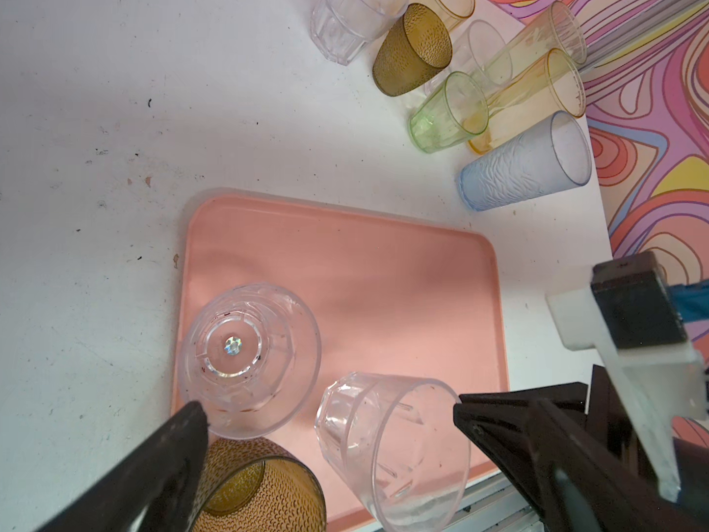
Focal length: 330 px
**Question:** What is the lateral distance, with direction, from the gripper tips to the brown-amber dimpled plastic tumbler located at x=414, y=54 (inches)?
**Answer:** Right 2.2 inches

**Question:** Along the approach axis only, how far from the fingertips to the brown-amber dimpled plastic tumbler located at x=414, y=54 (inches)?
**Answer:** 13.1 inches

**Question:** Report the depth value at the tray located at x=398, y=287. (in inches)
**Answer:** 14.7 inches

**Question:** Where does the brown-amber dimpled plastic tumbler located at x=414, y=54 lie vertically with respect to the gripper's line of approach, according to the wrist camera (inches)?
**Answer:** Up 3.6 inches

